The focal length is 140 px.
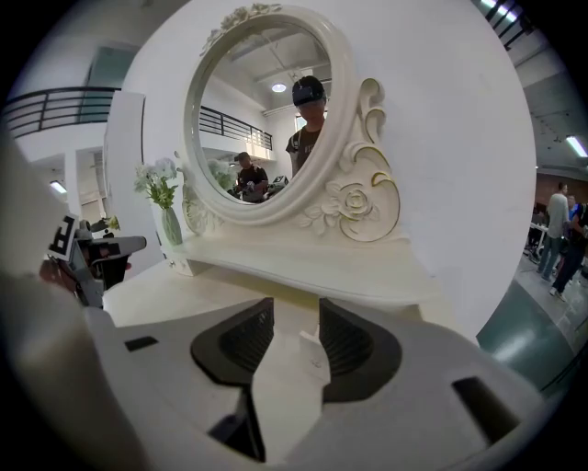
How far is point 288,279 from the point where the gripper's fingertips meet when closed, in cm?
9.8

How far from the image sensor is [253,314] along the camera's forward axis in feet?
0.244

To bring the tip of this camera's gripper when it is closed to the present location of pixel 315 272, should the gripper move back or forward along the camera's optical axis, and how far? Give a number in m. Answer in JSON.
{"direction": "forward", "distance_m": 0.103}

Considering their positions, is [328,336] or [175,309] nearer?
[328,336]

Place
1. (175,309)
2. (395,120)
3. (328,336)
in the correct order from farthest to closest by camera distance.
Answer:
(175,309)
(395,120)
(328,336)

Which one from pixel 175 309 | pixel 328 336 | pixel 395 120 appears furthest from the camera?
pixel 175 309

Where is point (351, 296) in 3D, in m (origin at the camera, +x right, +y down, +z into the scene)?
(0.070, 0.083, 0.160)

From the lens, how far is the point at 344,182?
235 millimetres

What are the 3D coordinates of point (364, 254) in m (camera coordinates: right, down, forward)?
(0.131, 0.044, 0.249)

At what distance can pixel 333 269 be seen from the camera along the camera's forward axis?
212mm

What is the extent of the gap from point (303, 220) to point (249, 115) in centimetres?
623.6

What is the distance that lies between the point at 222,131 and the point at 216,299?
17.899 ft

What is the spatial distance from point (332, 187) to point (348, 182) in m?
0.031

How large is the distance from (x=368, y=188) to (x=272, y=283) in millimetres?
296

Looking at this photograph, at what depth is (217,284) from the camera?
1.070 feet

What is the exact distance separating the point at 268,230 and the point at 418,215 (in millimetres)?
321

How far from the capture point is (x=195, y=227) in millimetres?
436

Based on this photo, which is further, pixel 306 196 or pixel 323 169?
pixel 306 196

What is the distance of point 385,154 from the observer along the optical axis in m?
0.192

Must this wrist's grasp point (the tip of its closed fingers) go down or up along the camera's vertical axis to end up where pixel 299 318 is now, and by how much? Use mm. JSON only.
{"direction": "down", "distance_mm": 103}

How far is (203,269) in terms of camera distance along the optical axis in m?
0.389

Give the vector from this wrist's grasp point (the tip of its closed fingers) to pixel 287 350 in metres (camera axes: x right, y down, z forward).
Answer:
(-0.007, 0.124, 0.063)

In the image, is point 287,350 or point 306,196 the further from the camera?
point 306,196

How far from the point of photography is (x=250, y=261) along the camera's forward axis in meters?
0.258

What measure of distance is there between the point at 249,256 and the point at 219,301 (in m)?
0.130

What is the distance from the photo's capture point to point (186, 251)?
12.73 inches

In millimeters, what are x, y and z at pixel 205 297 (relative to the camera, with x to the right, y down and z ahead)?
(-219, 159, 280)
